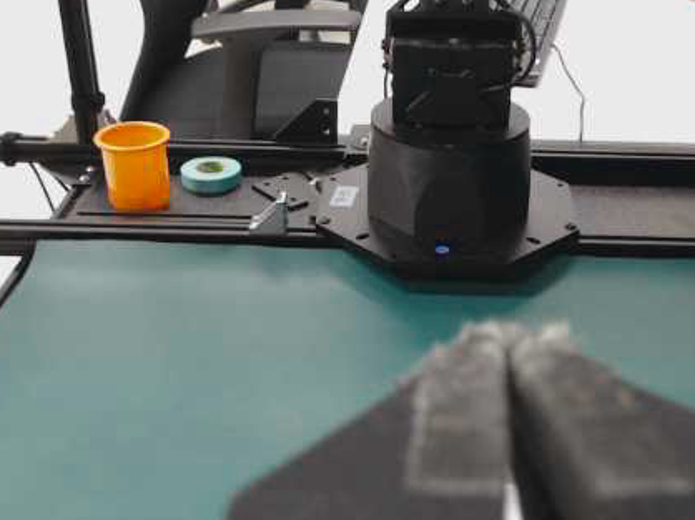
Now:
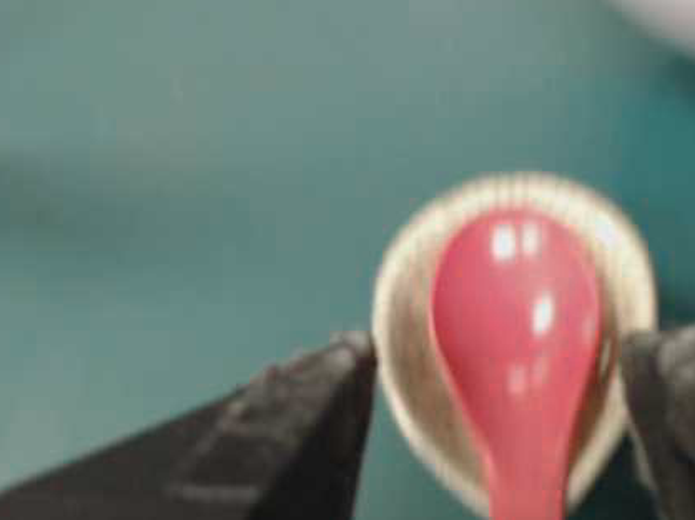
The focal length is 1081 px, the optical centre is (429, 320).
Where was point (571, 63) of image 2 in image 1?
out of view
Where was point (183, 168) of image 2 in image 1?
out of view
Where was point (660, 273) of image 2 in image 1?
out of view
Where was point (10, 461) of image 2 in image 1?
out of view
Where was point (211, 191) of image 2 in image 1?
out of view
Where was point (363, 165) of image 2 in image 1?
out of view
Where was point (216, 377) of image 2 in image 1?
out of view
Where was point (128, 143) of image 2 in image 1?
out of view
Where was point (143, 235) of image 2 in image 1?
out of view
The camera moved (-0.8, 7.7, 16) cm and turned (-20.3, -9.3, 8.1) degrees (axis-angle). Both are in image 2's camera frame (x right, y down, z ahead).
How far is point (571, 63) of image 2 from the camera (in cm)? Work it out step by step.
Same point in image 1: out of view, so can't triangulate
Depth ≈ 32.2 cm
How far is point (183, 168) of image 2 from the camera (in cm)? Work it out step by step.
Same point in image 1: out of view, so can't triangulate
Depth ≈ 31.9 cm
